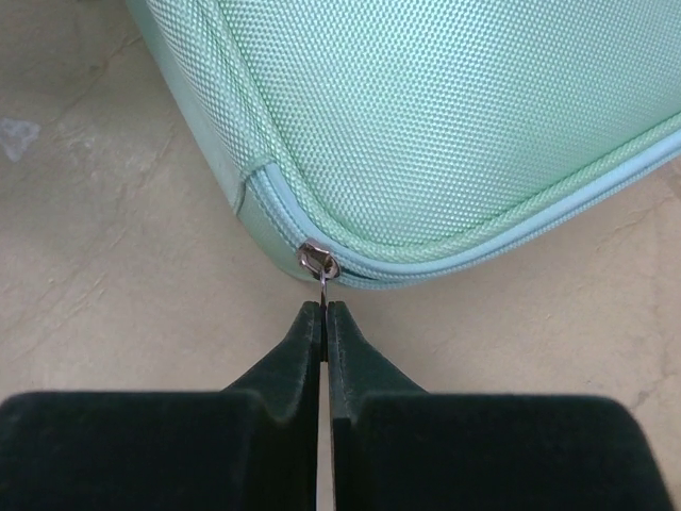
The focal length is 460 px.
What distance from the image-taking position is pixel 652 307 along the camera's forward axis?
0.26 metres

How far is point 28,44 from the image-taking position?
186mm

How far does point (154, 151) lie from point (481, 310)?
0.17 metres

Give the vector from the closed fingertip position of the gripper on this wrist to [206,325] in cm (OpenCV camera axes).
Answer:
(-5.4, 1.3, 5.3)

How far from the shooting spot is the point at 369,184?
127 millimetres

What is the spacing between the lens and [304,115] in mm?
124

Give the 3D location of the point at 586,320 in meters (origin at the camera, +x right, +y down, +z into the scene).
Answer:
(0.133, 0.035, 0.251)

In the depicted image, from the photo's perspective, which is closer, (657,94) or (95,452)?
(95,452)

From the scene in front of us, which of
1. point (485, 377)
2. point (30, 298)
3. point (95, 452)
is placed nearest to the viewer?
point (95, 452)

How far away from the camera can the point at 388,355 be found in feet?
0.73

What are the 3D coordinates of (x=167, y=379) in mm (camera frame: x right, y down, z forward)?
(-75, 54, 197)

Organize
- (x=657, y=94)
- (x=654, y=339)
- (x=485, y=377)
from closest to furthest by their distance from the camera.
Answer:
(x=657, y=94), (x=485, y=377), (x=654, y=339)

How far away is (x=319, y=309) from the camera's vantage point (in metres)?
0.14

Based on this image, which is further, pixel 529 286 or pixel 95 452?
pixel 529 286

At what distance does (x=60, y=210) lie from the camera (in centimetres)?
18.8

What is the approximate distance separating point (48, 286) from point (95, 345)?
0.03m

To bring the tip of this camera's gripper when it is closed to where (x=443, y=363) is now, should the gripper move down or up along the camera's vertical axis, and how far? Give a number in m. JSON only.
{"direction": "down", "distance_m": 0.036}

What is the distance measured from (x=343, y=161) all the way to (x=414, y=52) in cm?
3.7

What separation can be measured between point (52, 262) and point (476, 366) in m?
0.20

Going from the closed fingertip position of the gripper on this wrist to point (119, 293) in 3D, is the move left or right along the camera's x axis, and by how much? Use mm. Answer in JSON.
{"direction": "left", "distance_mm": 89}

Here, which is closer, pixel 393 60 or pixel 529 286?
pixel 393 60

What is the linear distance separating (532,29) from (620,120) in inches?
1.58

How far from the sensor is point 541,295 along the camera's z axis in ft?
0.80

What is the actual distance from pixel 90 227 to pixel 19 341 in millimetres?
54

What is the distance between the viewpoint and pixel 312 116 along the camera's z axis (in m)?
0.12

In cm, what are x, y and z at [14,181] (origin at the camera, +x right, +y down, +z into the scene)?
(-13.3, -3.0, 18.4)

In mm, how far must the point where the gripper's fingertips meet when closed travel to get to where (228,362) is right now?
77
